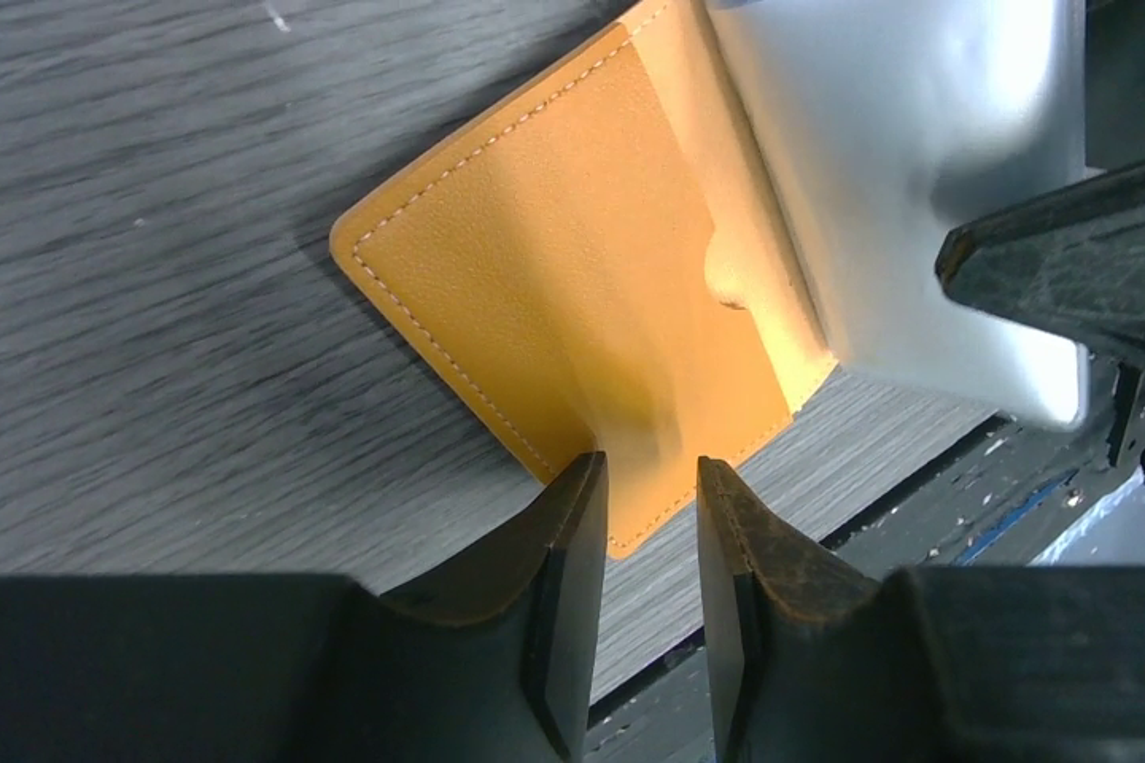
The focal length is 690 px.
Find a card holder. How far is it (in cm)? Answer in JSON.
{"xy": [568, 253], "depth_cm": 12.5}
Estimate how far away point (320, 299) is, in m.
0.108
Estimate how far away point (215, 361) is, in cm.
10.3
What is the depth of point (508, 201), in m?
0.115
